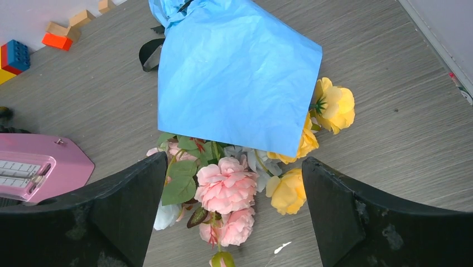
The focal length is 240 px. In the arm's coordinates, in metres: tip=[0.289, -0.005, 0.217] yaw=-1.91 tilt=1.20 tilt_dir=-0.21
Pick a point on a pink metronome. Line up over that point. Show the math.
Pink metronome: at (46, 167)
Spot straight below the gripper: (267, 180)
Offset right in the picture ≈ -0.358 m
Offset up in the picture ≈ 0.032 m
Picture right, in the arm's axes = (cos(yaw), sin(yaw)) = (cos(-1.91), sin(-1.91)) = (-0.333, -0.943)
Picture up, in the arm's axes = (-sin(yaw), cos(yaw)) = (0.943, -0.333)
Move = offset right * picture right + offset up * picture up = -0.358 * (-0.333, -0.943) + 0.032 * (0.943, -0.333) = (0.149, 0.327) m
New position = tip + move = (0.289, -0.005) + (0.149, 0.327) = (0.438, 0.322) m
Length of the move = sqrt(0.149^2 + 0.327^2) = 0.359 m
Lined up to begin with (within 0.02 m)? 0.359 >= 0.02, so no
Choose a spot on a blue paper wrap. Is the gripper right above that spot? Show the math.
Blue paper wrap: at (240, 63)
Spot straight below the gripper: (267, 180)
Offset right in the picture ≈ -0.023 m
Offset up in the picture ≈ 0.130 m
Picture right, in the arm's axes = (cos(yaw), sin(yaw)) = (cos(-1.91), sin(-1.91)) = (-0.333, -0.943)
Picture up, in the arm's axes = (-sin(yaw), cos(yaw)) = (0.943, -0.333)
Move = offset right * picture right + offset up * picture up = -0.023 * (-0.333, -0.943) + 0.130 * (0.943, -0.333) = (0.130, -0.022) m
New position = tip + move = (0.289, -0.005) + (0.130, -0.022) = (0.419, -0.027) m
Length of the move = sqrt(0.130^2 + (-0.022)^2) = 0.132 m
Lined up (within 0.02 m)? 0.132 >= 0.02, so no
